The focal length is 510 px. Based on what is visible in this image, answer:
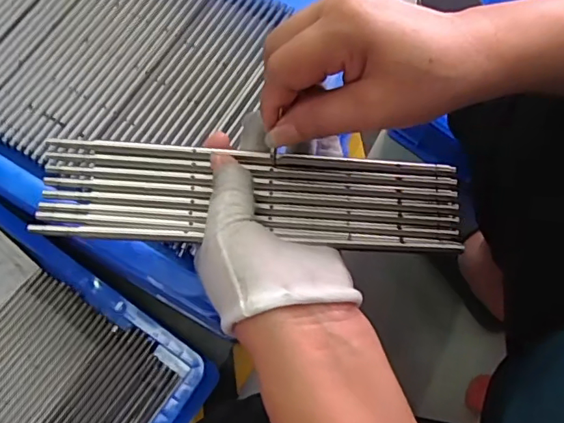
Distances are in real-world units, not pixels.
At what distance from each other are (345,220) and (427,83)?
9.9cm

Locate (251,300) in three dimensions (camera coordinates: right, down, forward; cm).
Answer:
(-1.5, 4.3, 24.1)

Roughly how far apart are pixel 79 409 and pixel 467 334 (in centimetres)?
51.8

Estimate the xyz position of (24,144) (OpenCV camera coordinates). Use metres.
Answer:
(-0.217, -0.057, 0.422)

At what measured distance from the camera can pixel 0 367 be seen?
57.2 cm

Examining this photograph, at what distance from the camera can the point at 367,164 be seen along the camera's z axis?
1.051 feet

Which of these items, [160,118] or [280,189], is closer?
[280,189]

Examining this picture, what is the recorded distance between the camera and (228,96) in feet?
1.48

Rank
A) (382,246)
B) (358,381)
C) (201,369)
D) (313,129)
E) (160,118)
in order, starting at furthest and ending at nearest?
(201,369) → (160,118) → (382,246) → (313,129) → (358,381)

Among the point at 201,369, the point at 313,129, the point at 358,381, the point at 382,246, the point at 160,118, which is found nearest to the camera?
the point at 358,381

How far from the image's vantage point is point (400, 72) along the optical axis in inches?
9.65

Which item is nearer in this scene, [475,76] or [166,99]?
[475,76]

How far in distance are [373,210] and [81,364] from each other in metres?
0.43

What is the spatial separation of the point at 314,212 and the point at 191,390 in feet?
0.89

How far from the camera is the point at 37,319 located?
594 millimetres

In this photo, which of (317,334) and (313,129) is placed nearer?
(317,334)

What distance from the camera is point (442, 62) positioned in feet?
0.81

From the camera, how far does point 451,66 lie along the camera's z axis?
0.25 metres

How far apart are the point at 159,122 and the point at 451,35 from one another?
27.1 centimetres

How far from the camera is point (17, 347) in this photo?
580 mm

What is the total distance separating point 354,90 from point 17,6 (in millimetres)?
376

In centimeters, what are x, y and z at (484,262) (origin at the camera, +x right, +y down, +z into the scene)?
(25.5, 6.5, 64.4)

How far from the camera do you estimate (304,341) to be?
241mm
